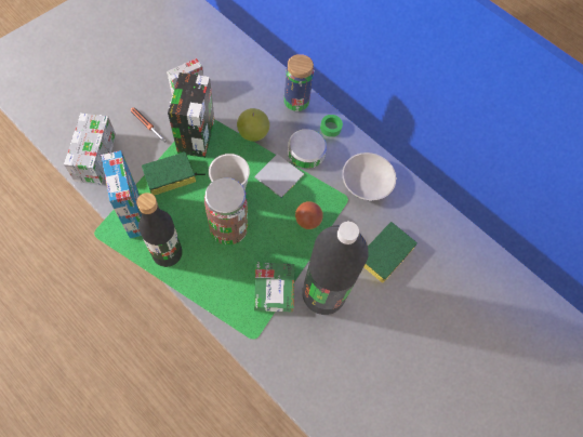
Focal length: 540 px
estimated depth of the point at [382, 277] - 41.8 in.
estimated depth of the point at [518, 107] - 40.6 in.
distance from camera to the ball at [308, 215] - 42.3 in.
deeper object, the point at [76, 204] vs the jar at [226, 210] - The point at [76, 204].
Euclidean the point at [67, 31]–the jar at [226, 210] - 27.6 in.
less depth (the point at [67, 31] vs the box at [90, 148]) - The box at [90, 148].
